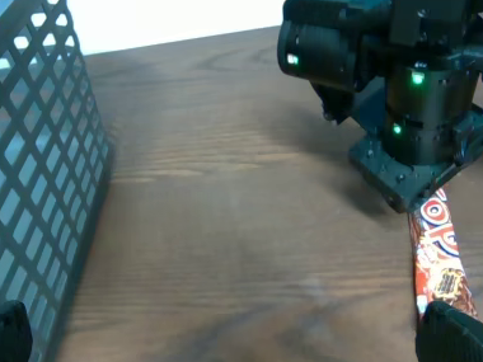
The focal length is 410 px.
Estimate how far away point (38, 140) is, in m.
0.33
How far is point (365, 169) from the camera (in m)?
0.34
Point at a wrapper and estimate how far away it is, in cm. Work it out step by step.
Position in the image: (441, 285)
Endpoints: (414, 264), (457, 253)
Size in pixels = √((457 − 414)² + (264 − 253)²) = 44 px
Physical size ≈ 3.8 cm
Distance from the camera = focal length × physical size / size in pixels = 410 × 3.8 / 44 = 35.4 cm
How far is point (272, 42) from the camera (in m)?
0.70
